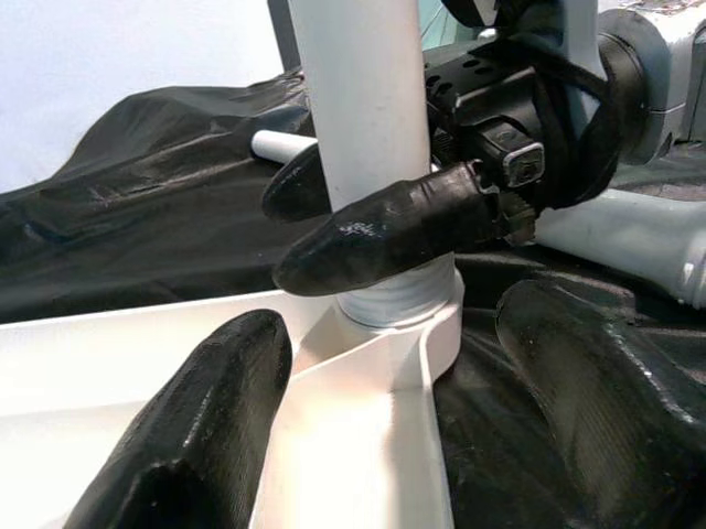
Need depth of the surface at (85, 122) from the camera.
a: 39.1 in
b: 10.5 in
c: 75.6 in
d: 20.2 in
d
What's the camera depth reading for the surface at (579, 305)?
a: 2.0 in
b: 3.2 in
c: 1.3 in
b
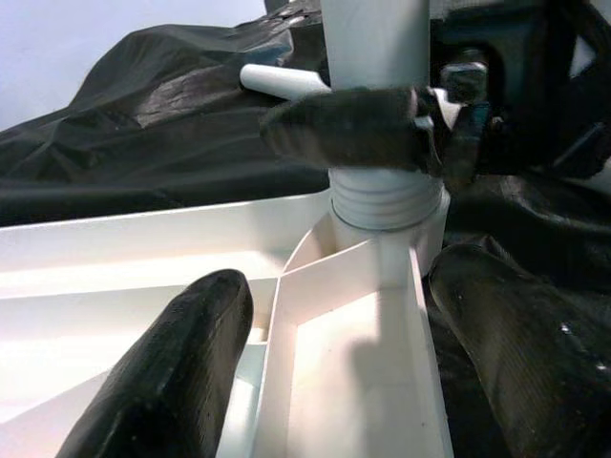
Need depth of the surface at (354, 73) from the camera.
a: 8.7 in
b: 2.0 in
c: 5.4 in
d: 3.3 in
c
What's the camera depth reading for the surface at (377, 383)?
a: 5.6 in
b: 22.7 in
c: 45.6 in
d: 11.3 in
a
